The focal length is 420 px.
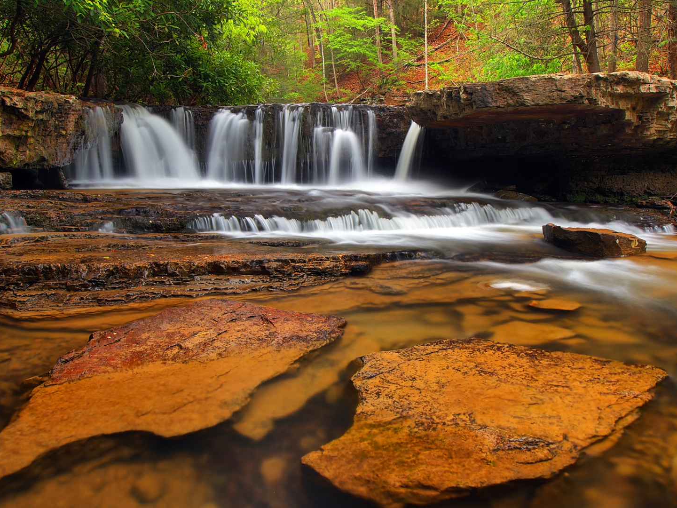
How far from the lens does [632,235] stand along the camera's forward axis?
214 inches

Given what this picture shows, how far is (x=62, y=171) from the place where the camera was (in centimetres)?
988

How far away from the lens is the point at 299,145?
1229 centimetres

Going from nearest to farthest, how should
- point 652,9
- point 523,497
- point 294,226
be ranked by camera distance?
point 523,497 → point 294,226 → point 652,9

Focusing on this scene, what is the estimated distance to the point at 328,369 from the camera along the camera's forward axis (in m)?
2.38

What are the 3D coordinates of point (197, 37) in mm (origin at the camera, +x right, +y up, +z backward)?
(-4292, 6629, -13191)

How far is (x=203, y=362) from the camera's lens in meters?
2.32

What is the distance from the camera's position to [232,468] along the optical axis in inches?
66.5

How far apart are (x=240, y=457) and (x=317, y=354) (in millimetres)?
861

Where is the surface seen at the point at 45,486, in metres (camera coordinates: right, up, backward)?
(-1.05, -0.84, -1.58)

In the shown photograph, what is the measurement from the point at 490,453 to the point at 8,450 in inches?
73.2

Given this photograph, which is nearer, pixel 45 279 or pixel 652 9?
pixel 45 279

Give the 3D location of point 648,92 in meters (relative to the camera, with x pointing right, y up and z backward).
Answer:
(5.55, 2.88, -7.12)

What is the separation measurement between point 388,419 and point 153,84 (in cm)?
1331

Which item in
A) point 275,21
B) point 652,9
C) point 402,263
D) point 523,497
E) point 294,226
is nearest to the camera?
point 523,497

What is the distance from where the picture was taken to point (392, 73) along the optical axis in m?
22.8

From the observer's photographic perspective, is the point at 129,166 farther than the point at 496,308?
Yes

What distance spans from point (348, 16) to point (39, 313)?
73.7 feet

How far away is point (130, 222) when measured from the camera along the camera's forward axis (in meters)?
6.02

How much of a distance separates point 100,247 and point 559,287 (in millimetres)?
4642

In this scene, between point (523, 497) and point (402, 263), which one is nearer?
point (523, 497)

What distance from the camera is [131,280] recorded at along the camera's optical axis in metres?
3.75

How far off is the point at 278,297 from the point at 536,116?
7.08m
